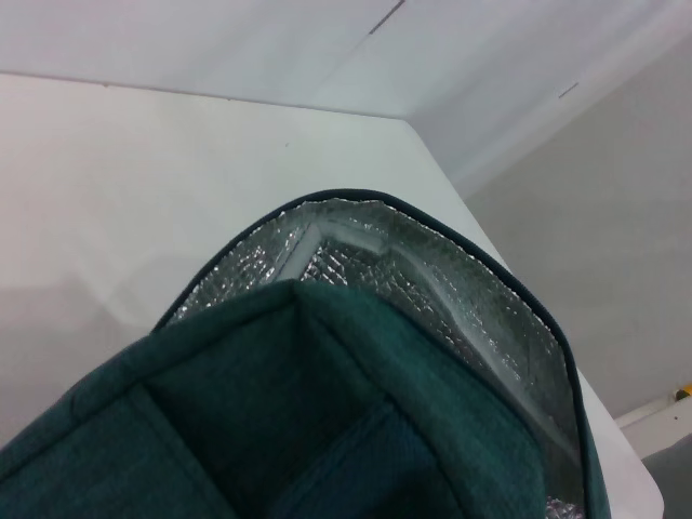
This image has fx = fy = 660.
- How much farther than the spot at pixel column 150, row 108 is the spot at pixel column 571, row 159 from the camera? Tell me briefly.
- Estimated 948 millimetres.
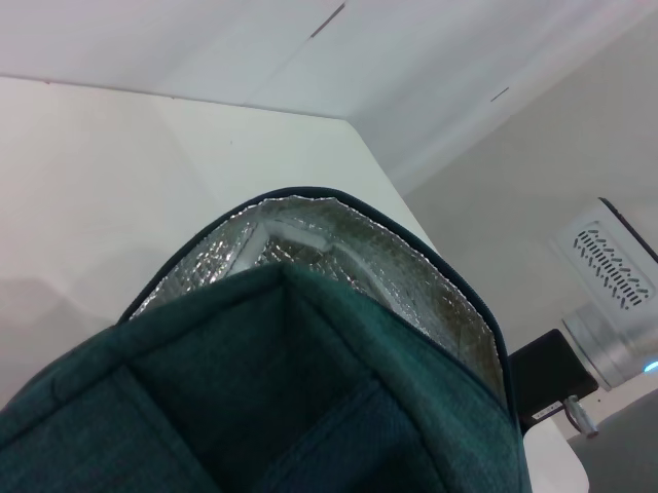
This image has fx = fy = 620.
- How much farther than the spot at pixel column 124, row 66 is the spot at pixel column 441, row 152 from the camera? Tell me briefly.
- Estimated 868 millimetres.
